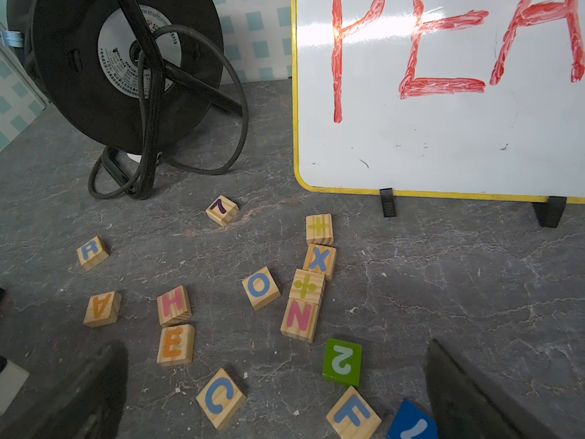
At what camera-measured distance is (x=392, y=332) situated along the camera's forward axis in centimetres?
29.1

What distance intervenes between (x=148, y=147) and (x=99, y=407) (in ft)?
1.206

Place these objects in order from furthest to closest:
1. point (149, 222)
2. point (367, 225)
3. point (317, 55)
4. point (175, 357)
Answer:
1. point (149, 222)
2. point (367, 225)
3. point (317, 55)
4. point (175, 357)

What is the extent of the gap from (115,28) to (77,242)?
27.1 centimetres

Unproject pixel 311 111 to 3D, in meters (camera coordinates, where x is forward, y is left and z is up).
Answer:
(0.347, -0.021, 0.117)

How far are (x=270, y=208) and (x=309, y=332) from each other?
0.160m

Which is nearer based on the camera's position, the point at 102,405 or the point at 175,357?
the point at 102,405

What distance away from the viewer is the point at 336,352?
27.4 cm

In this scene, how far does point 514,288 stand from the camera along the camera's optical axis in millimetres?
297

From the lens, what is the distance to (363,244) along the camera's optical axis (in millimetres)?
346

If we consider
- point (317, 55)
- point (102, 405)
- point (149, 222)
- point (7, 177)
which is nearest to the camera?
point (102, 405)

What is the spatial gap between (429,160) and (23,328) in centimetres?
50.0

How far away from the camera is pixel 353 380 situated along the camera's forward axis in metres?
0.261

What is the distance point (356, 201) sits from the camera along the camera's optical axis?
38.2cm

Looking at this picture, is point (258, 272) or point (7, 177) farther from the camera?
point (7, 177)

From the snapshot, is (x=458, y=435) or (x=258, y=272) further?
(x=258, y=272)

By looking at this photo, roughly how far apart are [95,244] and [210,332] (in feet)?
0.665

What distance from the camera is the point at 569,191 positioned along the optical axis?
1.039ft

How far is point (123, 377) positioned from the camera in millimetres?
94

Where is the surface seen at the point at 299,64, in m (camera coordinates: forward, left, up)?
(0.332, -0.007, 0.164)

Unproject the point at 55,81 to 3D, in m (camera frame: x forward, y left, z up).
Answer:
(0.306, 0.258, 0.140)

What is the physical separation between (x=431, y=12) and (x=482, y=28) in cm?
4.9

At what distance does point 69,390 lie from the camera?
7.2 centimetres
